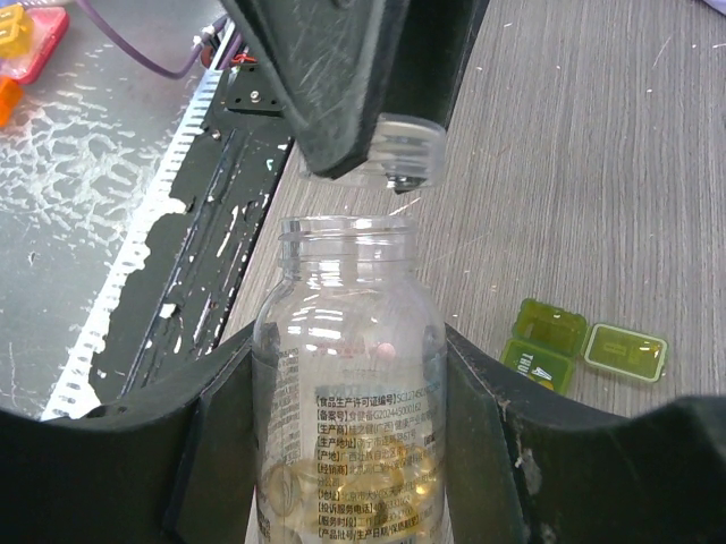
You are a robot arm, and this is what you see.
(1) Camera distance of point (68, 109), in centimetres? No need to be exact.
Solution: Approx. 50 centimetres
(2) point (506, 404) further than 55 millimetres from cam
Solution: Yes
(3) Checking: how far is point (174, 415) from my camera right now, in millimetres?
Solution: Approx. 71 millimetres
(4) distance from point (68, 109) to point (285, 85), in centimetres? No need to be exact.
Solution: Approx. 52 centimetres
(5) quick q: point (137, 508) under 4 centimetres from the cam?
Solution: No
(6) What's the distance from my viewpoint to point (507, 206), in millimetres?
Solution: Approx. 336 millimetres
